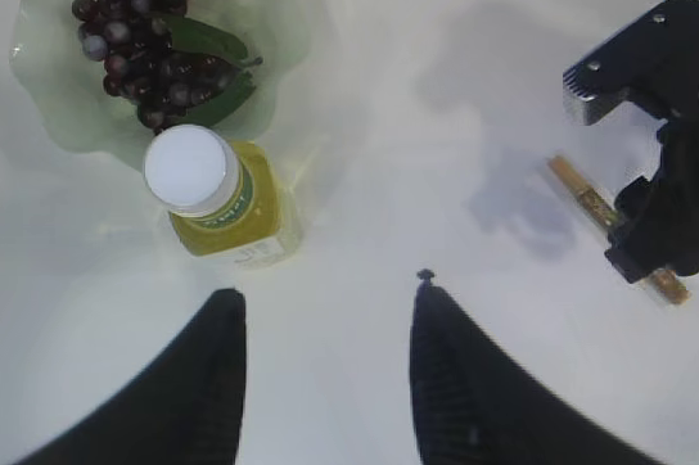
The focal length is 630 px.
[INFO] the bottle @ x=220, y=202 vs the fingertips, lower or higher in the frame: higher
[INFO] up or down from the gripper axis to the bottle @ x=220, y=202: down
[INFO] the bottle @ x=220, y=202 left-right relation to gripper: left
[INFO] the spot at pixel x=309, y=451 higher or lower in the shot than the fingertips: lower
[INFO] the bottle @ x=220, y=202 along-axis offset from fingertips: 16.4 centimeters
